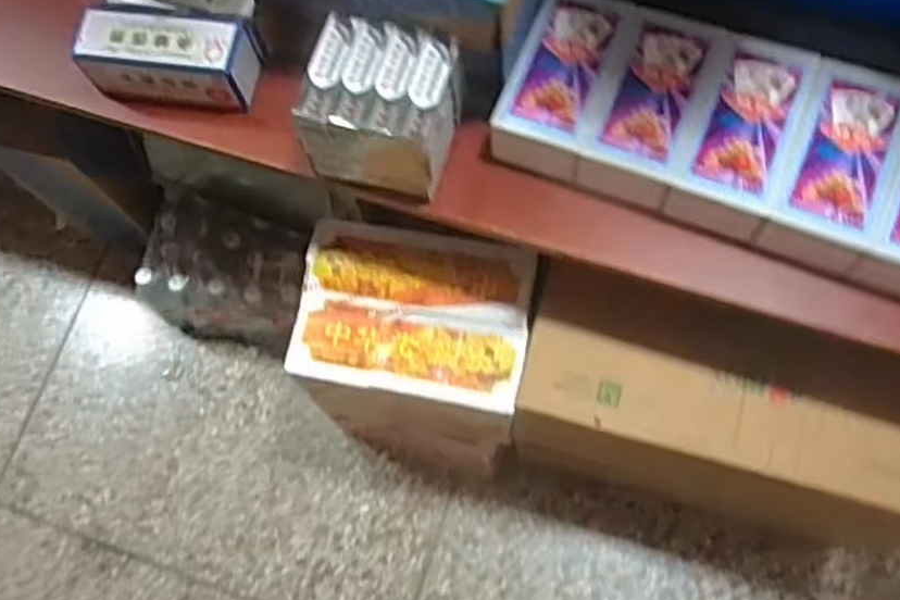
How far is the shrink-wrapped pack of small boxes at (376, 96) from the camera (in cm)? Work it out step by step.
Edges: (393, 24), (354, 186)
True size: about 17.9 cm
Size in the image = sqrt((393 - 354)^2 + (186 - 24)^2) = 167 px
Focal length: about 810 px
Depth = focal length * true size / size in the image = 810 * 17.9 / 167 = 86.8 cm
